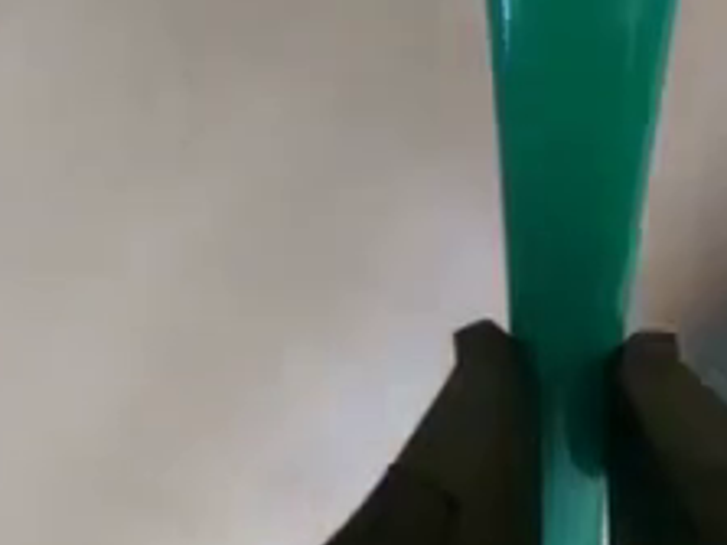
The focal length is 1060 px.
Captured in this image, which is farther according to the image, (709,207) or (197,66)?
(709,207)

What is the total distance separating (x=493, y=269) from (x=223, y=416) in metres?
0.05

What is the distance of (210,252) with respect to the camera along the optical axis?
0.15 metres

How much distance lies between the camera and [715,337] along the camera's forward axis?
0.681 ft

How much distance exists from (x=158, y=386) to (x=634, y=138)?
10.6 centimetres

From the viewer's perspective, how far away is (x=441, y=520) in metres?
0.07

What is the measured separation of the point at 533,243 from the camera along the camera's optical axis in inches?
3.43

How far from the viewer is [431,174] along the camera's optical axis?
16.3cm

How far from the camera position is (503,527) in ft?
0.22

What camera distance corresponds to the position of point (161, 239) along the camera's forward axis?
146 millimetres

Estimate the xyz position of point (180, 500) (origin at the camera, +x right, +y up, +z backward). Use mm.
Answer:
(-32, -40, -192)

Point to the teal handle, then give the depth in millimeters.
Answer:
[565,305], 91 millimeters

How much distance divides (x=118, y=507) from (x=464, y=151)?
0.09 m

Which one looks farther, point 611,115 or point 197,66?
point 197,66

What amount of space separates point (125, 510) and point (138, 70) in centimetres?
9.0

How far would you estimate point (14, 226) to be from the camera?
133 millimetres

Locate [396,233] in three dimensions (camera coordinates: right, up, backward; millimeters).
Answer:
(6, 6, -168)

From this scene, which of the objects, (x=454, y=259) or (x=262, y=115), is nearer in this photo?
(x=262, y=115)
